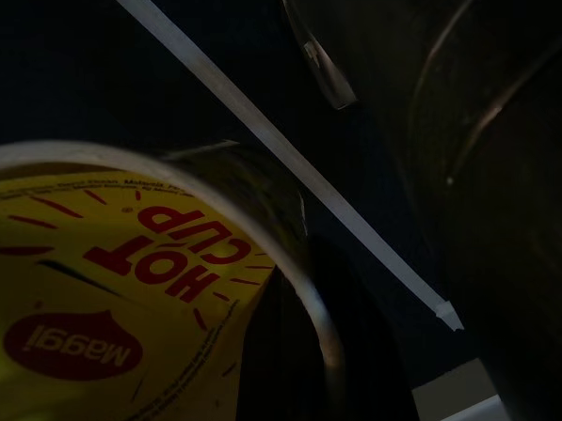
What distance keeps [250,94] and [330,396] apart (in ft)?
1.66

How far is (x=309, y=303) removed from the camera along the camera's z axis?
2.42 inches

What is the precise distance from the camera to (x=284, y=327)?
2.48 inches

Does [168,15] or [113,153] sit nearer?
[113,153]

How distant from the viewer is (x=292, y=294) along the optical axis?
0.07 metres

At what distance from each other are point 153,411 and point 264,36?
0.48 m

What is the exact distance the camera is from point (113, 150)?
0.177ft

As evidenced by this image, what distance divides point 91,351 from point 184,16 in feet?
1.55

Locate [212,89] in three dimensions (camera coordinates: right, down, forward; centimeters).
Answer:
(-9.4, -16.6, 52.1)

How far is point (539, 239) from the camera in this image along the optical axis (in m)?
0.06

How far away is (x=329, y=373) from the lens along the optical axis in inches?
2.41

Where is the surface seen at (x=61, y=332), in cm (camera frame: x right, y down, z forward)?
(-5.5, 3.0, 9.5)

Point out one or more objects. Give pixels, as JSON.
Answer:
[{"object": "Maggi Hot Cup noodle cup", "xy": [106, 298]}]

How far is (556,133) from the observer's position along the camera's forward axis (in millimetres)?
84

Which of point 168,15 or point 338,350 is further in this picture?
point 168,15

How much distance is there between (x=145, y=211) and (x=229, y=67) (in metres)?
0.45

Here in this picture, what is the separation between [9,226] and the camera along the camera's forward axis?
3.10 inches
